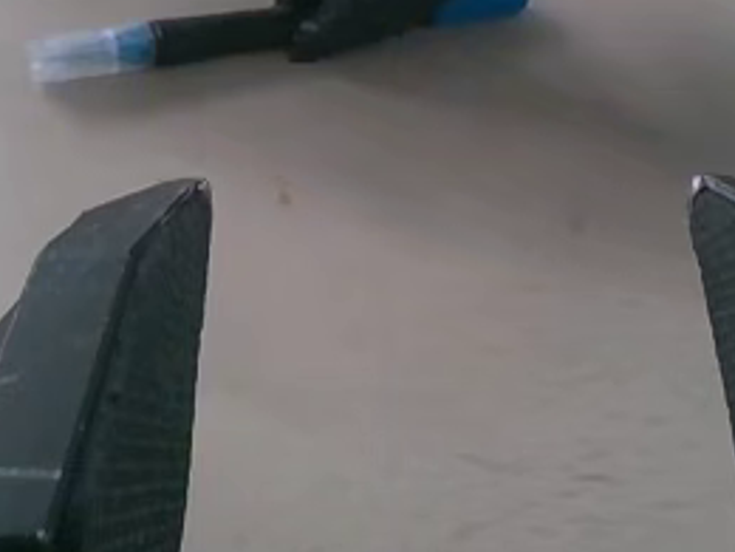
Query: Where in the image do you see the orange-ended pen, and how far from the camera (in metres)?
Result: This photo doesn't show any orange-ended pen.
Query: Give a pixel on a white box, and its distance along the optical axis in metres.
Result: I can't answer that: there isn't a white box in the photo.
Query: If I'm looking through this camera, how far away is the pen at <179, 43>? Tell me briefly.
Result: 0.271 meters or so.
